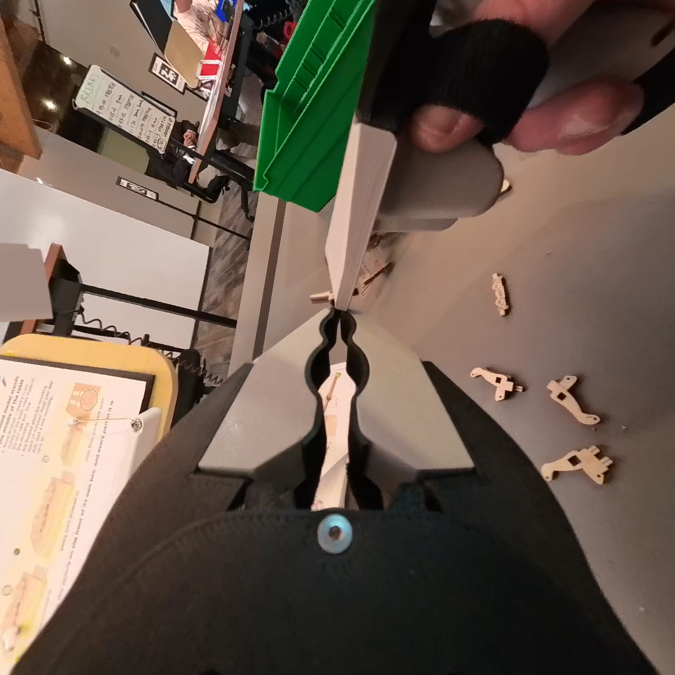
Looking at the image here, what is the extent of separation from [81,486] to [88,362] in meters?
0.126

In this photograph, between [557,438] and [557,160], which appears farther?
[557,160]

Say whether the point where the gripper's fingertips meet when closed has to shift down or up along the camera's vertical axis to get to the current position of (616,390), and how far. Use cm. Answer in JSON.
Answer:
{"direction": "down", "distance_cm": 4.2}

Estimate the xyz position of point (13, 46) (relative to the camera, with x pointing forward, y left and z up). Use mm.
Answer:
(4626, 5287, 4747)

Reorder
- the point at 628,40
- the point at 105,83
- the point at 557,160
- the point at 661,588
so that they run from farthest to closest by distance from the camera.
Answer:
the point at 105,83
the point at 557,160
the point at 661,588
the point at 628,40

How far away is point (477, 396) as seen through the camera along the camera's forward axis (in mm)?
199

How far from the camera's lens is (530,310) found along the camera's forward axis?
183 millimetres

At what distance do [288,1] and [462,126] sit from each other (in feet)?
14.305

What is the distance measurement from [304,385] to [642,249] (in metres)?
0.190

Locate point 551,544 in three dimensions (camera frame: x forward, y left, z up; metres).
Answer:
(0.051, -0.039, -0.037)

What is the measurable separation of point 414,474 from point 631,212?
19.6 centimetres

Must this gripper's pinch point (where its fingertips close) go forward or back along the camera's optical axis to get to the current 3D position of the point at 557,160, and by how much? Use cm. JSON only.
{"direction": "forward", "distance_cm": 3.7}

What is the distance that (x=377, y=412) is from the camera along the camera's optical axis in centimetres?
7.7

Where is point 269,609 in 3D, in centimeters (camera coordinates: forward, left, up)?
(4.1, 1.0, -3.9)

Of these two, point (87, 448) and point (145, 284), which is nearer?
point (87, 448)

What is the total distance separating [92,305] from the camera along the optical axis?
3.457 m

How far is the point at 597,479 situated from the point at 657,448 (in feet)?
0.094

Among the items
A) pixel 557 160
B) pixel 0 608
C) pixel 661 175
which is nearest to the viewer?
pixel 661 175

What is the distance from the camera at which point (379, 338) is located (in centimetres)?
10.8

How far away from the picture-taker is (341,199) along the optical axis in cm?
10.4

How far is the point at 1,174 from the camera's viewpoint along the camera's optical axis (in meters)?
3.274

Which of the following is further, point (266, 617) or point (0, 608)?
point (0, 608)

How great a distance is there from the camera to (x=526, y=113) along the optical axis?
0.359 feet

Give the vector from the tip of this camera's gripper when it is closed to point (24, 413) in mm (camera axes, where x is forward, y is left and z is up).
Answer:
(154, 339, -98)

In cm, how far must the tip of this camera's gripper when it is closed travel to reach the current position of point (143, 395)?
25.2

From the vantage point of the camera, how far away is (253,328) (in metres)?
0.580

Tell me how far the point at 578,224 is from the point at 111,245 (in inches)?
196.02
